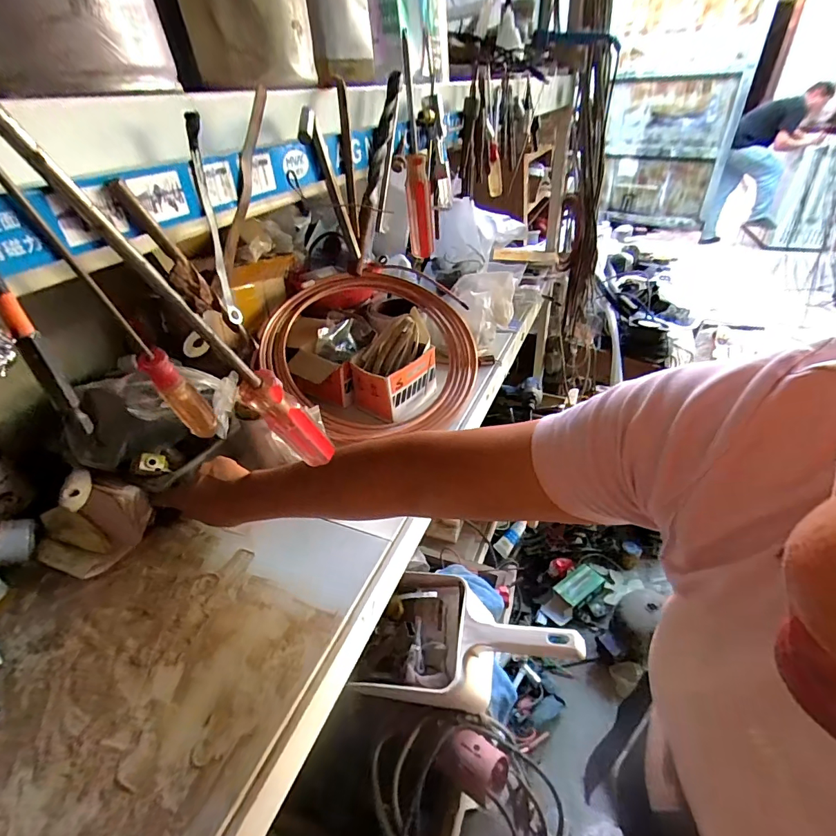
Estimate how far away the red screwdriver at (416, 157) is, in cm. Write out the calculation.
Edges: (406, 33), (421, 260)
Real size parallel to the image plane ≈ 17.5 cm
Apparent size = √((421 − 406)² + (260 − 33)²) = 227 px
Focal length ≈ 440 px
Depth = focal length × real size / apparent size = 440 × 17.5 / 227 = 33.9 cm
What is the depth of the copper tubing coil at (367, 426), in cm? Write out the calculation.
Edges: (256, 357), (477, 357)
Real size parallel to the image plane ≈ 37.2 cm
Apparent size = 477 − 256 = 221 px
Depth = focal length × real size / apparent size = 440 × 37.2 / 221 = 74.1 cm
